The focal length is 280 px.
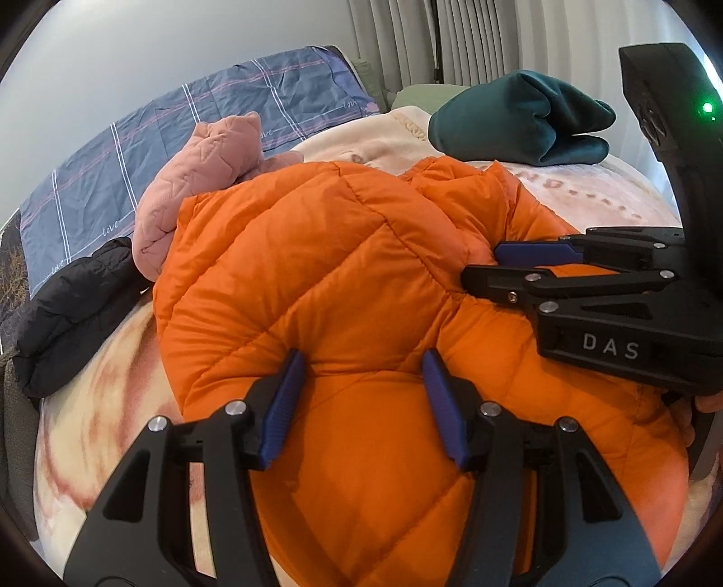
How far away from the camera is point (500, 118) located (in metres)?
0.28

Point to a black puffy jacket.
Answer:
[72,307]

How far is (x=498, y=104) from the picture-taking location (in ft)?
0.90

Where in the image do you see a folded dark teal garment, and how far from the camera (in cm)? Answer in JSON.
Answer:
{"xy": [520, 122], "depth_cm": 26.2}

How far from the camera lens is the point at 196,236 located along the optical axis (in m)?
0.14

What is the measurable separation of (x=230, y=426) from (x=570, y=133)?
493mm

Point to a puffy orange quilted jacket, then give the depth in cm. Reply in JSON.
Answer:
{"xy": [316, 253], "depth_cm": 12.2}

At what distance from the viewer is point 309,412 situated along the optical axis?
10.3cm

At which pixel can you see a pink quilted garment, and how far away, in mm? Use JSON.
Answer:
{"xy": [199, 172], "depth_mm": 233}

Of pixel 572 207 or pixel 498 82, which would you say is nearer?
pixel 572 207

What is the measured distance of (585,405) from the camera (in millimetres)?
72

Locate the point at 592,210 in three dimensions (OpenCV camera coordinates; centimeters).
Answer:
(24.5, -8.2, 21.2)

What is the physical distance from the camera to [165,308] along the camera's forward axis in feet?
0.43

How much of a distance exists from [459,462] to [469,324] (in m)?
0.07

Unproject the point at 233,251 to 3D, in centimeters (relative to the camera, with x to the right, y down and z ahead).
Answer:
(-6.5, -1.8, 12.6)

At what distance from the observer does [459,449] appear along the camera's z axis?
0.07 meters

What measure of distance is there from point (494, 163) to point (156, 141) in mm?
1012

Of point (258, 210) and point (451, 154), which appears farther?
point (451, 154)

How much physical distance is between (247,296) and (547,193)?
0.31 metres

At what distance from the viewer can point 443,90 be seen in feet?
2.81

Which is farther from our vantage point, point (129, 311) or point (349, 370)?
point (129, 311)
